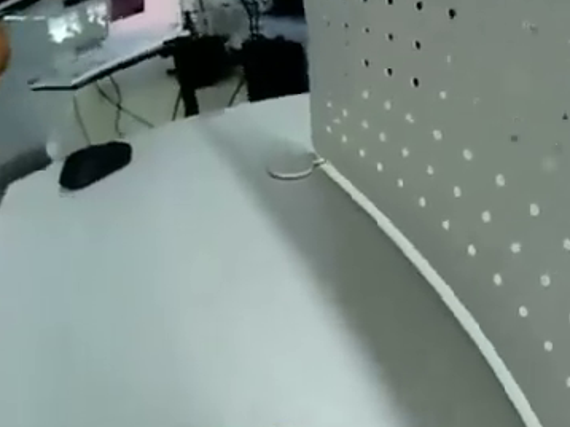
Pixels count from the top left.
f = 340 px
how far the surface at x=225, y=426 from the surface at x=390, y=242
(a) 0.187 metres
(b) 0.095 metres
(a) 0.187 metres
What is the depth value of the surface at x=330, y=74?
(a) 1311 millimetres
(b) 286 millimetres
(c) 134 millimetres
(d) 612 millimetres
(b) 286 millimetres
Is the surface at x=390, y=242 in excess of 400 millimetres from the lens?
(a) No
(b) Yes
(a) No
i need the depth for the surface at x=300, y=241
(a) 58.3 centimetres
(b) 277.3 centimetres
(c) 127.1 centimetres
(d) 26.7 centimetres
(d) 26.7 centimetres
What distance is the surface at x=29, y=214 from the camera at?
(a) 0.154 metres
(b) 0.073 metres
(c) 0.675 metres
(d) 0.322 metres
(d) 0.322 metres
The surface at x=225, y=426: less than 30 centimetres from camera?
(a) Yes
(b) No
(a) Yes
